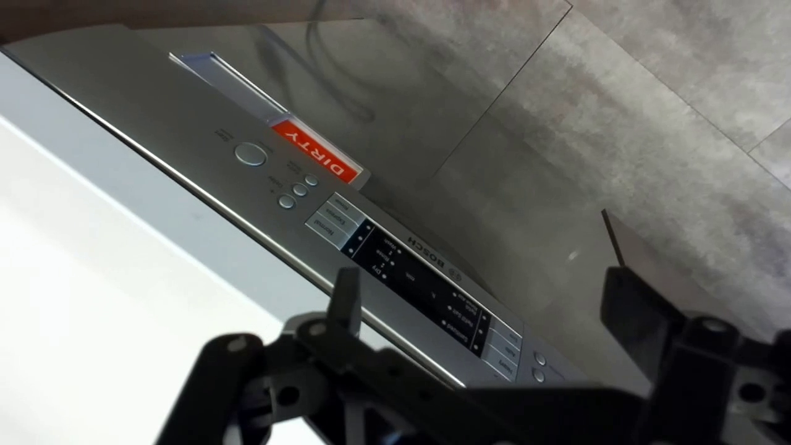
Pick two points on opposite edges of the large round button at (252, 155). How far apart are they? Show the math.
Physical span ~ 2.2 cm
Endpoints: (235, 147), (265, 162)
Span in the image = sqrt((265 - 235)**2 + (162 - 147)**2) = 34 px
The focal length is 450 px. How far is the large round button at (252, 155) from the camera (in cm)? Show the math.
Distance from the camera = focal length * physical span / span in the image = 450 * 2.2 / 34 = 29.1 cm
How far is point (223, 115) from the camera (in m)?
0.321
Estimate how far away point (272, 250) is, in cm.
27.5
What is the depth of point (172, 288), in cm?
25.2
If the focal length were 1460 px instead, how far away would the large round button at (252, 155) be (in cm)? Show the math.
Distance from the camera = focal length * physical span / span in the image = 1460 * 2.2 / 34 = 94.5 cm
